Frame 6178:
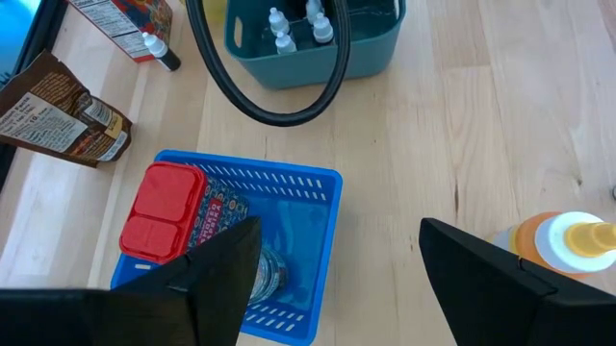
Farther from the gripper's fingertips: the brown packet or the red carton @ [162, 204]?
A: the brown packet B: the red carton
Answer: A
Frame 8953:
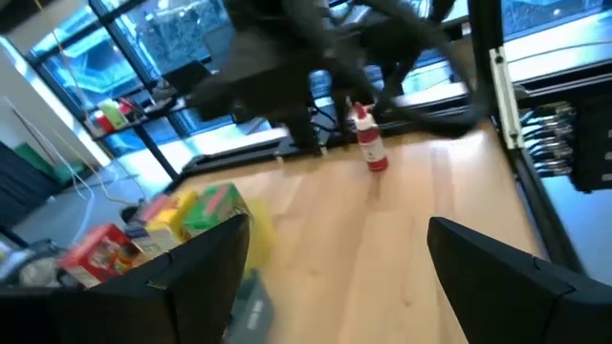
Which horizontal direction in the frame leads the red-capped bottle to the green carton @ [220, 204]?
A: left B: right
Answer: A
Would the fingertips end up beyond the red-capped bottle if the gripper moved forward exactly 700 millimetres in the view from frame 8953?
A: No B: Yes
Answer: B
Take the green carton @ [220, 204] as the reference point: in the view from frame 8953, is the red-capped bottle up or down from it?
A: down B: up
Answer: B
